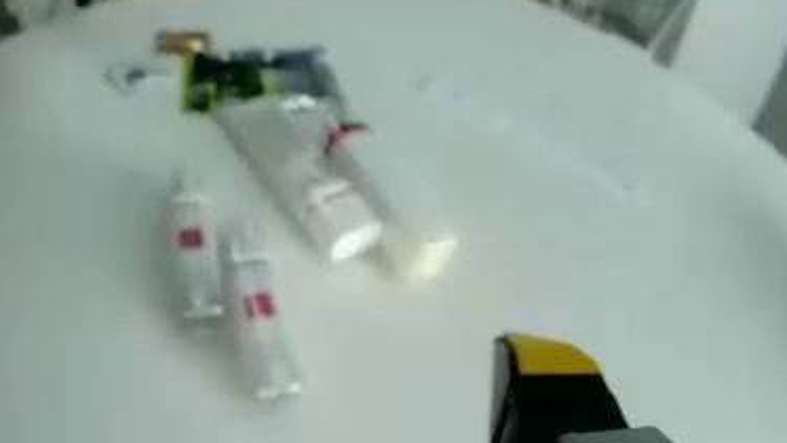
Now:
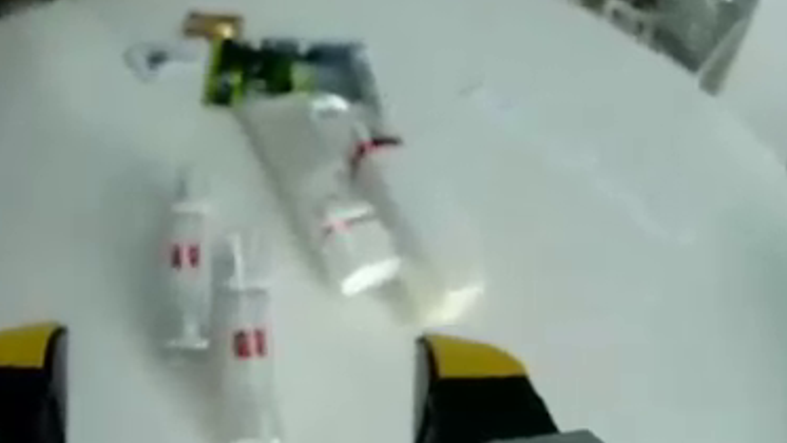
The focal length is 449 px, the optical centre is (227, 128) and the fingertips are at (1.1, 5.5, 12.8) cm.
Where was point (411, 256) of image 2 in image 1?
[388, 223]
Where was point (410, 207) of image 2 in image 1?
[382, 182]
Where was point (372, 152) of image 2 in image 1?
[343, 138]
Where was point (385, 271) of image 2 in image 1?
[367, 237]
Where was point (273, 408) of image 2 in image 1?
[288, 358]
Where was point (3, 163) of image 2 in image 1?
[1, 178]
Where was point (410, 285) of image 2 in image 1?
[390, 248]
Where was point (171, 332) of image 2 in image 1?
[184, 305]
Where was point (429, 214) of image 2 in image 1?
[400, 188]
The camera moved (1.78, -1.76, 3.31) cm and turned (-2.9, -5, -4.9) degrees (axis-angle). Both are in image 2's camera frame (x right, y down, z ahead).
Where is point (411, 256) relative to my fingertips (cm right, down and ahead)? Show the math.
In image 1: (388, 223)
Lens distortion: too large to triangulate
Estimated depth ≈ 23.4 cm
Right of the camera ≈ 10.5 cm
Down from the camera ≈ 7.4 cm
Offset = (right, down, depth) − fingertips = (10.5, 7.4, 23.4) − (1.1, 5.5, 12.8) = (9.4, 1.9, 10.6) cm
Between the fingers? no
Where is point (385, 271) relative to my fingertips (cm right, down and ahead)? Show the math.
In image 1: (367, 237)
Lens distortion: too large to triangulate
Estimated depth ≈ 23.6 cm
Right of the camera ≈ 9.0 cm
Down from the camera ≈ 8.1 cm
Offset = (right, down, depth) − fingertips = (9.0, 8.1, 23.6) − (1.1, 5.5, 12.8) = (7.9, 2.6, 10.8) cm
Between the fingers? no
